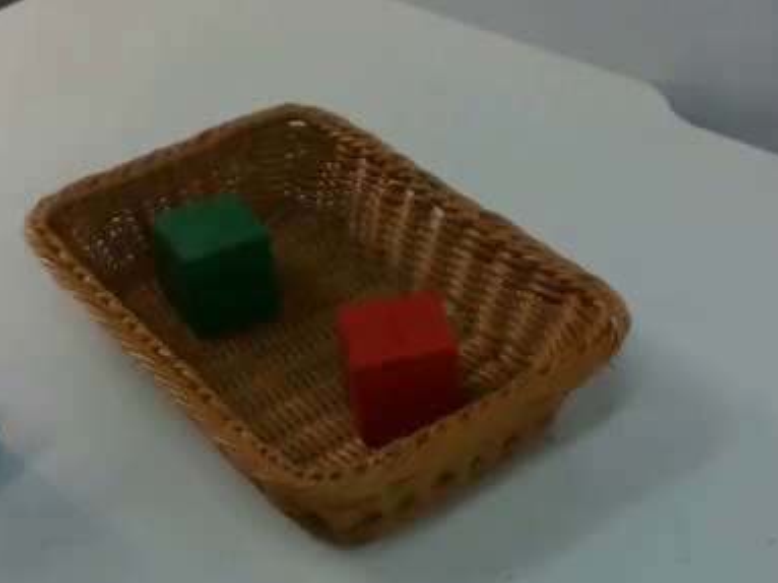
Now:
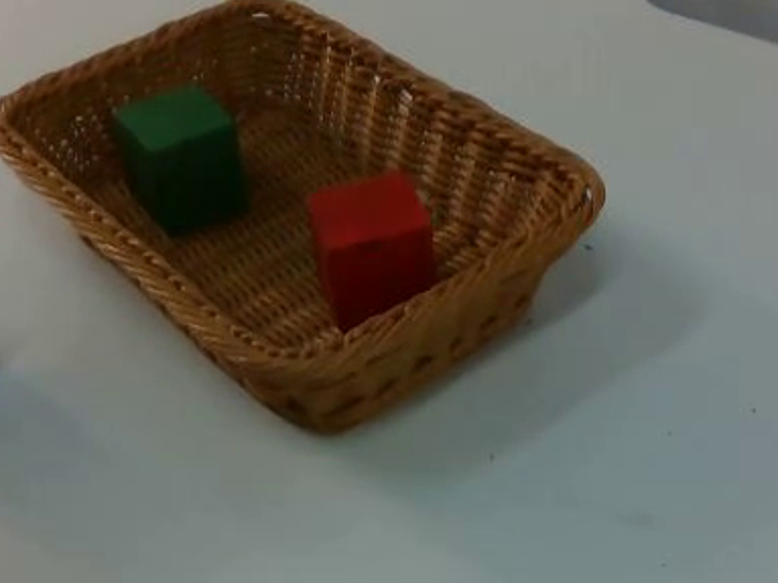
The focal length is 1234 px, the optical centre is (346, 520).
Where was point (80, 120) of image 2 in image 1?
[116, 221]
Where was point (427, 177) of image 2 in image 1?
[454, 291]
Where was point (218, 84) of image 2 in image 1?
[252, 188]
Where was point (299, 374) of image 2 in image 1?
[323, 495]
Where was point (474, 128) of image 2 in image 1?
[503, 248]
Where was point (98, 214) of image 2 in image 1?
[131, 322]
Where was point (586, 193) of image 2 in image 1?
[611, 322]
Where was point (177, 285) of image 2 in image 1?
[206, 398]
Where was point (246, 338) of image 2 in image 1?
[272, 456]
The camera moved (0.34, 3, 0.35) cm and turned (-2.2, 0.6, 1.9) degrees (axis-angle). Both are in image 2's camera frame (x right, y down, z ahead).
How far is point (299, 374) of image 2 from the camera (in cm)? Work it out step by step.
Match in image 1: (323, 495)
Lens distortion: small
With the camera's turn undone = (323, 495) rotated by (2.2, -0.6, -1.9) degrees = (308, 449)
Disparity in y = 449 − 374 = 75 px
Pixels from centre = 449 − 520 = -71 px
Depth = (focal length × move down − pixels from centre × move ahead) ÷ disparity = (1234 × 3 − (-71) × 0.35) ÷ 75 = (3702 − (-24.85)) ÷ 75 = 3726.85 ÷ 75 = 49.7 cm
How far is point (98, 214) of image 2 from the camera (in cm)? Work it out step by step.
Match in image 1: (131, 322)
Lens distortion: small
With the camera's turn undone = (131, 322) rotated by (2.2, -0.6, -1.9) degrees = (109, 280)
Disparity in y = 280 − 214 = 66 px
Pixels from centre = 280 − 520 = -240 px
Depth = (focal length × move down − pixels from centre × move ahead) ÷ disparity = (1234 × 3 − (-240) × 0.35) ÷ 66 = (3702 − (-84)) ÷ 66 = 3786 ÷ 66 = 57.4 cm
